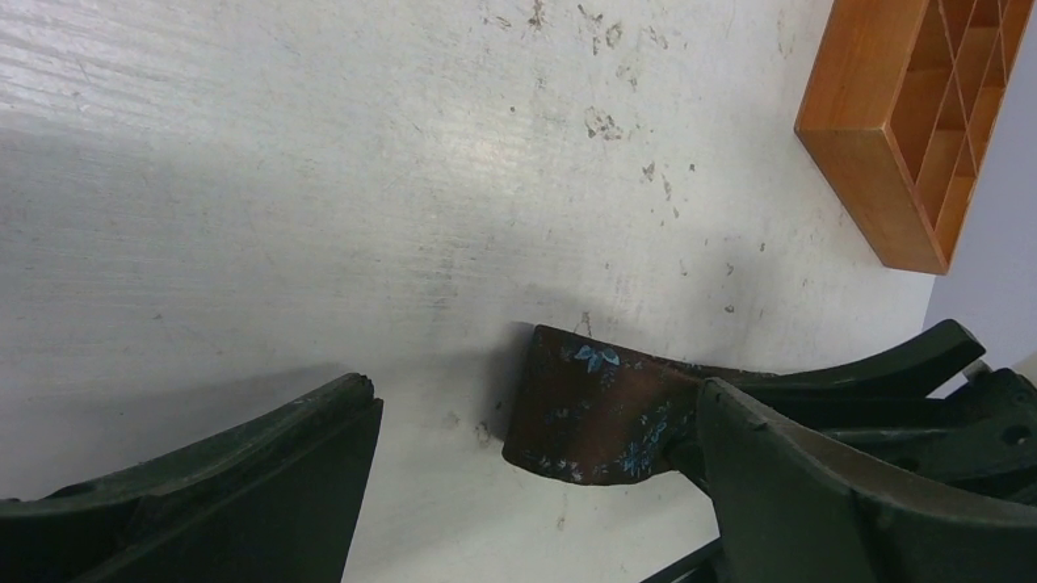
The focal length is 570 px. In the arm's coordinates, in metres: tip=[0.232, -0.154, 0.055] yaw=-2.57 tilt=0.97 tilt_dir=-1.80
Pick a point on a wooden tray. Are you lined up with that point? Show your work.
Wooden tray: pixel (937, 64)
Where the gripper would land if lowered straight down: (430, 346)
Error right in the image ≈ 0.357 m
Error up in the image ≈ 0.119 m
Image right, in the arm's axes = (cos(yaw), sin(yaw)) = (cos(-2.57), sin(-2.57)) = (-0.841, -0.541)
Image up, in the arm's axes = (-sin(yaw), cos(yaw)) = (0.541, -0.841)
Move = error right * image right + error up * image up = 0.357 * (-0.841, -0.541) + 0.119 * (0.541, -0.841) = (-0.236, -0.293) m
New position = tip + move = (0.232, -0.154) + (-0.236, -0.293) = (-0.004, -0.447) m
Distance to move = sqrt((-0.236)^2 + (-0.293)^2) = 0.376 m
Lined up (within 0.02 m)? 0.376 >= 0.02, so no
